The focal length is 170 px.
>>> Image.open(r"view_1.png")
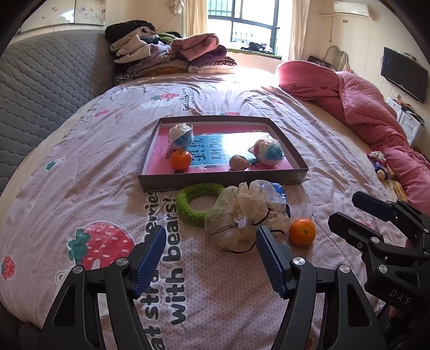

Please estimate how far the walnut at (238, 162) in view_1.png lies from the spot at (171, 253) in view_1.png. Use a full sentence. The distance separating the walnut at (238, 162) in view_1.png and the spot at (171, 253) in view_1.png is roughly 181mm.
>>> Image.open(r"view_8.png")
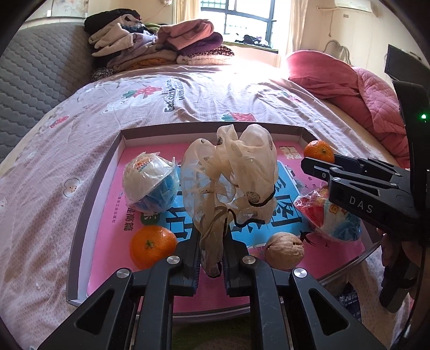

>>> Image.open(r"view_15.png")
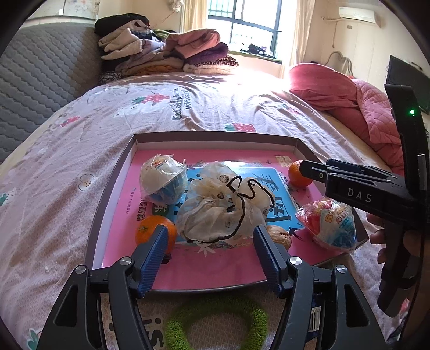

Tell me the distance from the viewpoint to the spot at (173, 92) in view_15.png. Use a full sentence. The distance between the lens and the spot at (173, 92) in view_15.png is 473mm.
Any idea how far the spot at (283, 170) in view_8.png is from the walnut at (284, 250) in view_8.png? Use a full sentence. The actual distance between the spot at (283, 170) in view_8.png and the walnut at (284, 250) in view_8.png is close to 129mm.
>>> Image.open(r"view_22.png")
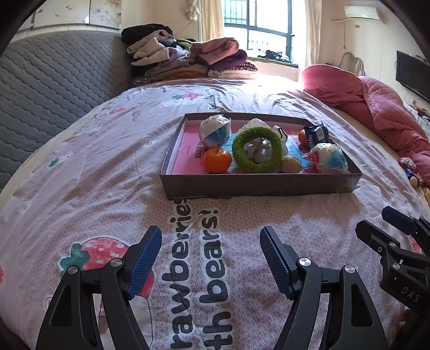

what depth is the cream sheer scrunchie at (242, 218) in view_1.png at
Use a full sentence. Seen from the camera, the cream sheer scrunchie at (242, 218) in view_1.png lies at a depth of 187mm.
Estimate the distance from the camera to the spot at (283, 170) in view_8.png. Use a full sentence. The spot at (283, 170) in view_8.png lies at roughly 207mm from the camera.
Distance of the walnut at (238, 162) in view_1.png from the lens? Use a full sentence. The distance between the camera and the walnut at (238, 162) in view_1.png comes out to 281mm.
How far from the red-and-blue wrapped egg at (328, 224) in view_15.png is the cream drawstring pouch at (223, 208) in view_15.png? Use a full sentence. Going straight from the cream drawstring pouch at (223, 208) in view_15.png to the red-and-blue wrapped egg at (328, 224) in view_15.png covers 105mm.
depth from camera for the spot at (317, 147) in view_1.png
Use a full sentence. The spot at (317, 147) in view_1.png has a depth from the camera of 385mm.
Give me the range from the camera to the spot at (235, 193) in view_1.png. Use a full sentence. From the lens, the spot at (235, 193) in view_1.png is about 189mm away.
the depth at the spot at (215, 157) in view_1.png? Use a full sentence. The camera sees the spot at (215, 157) in view_1.png at a depth of 325mm.
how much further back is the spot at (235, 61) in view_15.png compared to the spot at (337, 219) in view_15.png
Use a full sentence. The difference in camera distance, the spot at (235, 61) in view_15.png minus the spot at (337, 219) in view_15.png, is 828mm.
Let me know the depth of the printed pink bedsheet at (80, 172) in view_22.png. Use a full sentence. The distance from the camera to the printed pink bedsheet at (80, 172) in view_22.png is 232mm.
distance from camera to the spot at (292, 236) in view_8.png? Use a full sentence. From the lens, the spot at (292, 236) in view_8.png is about 115mm away.
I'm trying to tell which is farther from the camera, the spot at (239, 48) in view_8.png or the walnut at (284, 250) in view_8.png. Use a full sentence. Between the spot at (239, 48) in view_8.png and the walnut at (284, 250) in view_8.png, the greater distance from the camera belongs to the spot at (239, 48) in view_8.png.
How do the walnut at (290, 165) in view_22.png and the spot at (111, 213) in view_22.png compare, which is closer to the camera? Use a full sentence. Looking at the walnut at (290, 165) in view_22.png and the spot at (111, 213) in view_22.png, what sits nearer the lens is the spot at (111, 213) in view_22.png.
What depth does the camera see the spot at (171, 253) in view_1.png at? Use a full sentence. The scene depth at the spot at (171, 253) in view_1.png is 188mm.
